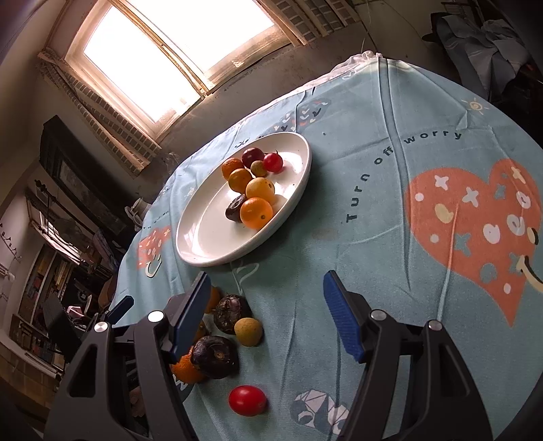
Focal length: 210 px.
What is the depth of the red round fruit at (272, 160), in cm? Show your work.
Actual span ≈ 3.1 cm
Opposite edges: (271, 152), (275, 172)
Apparent span = √((275 − 271)² + (172 − 152)²) = 20 px
Depth = focal length × actual span / apparent span = 210 × 3.1 / 20 = 32.5 cm
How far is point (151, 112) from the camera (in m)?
1.105
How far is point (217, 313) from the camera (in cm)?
19.8
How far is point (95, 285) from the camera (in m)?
2.405
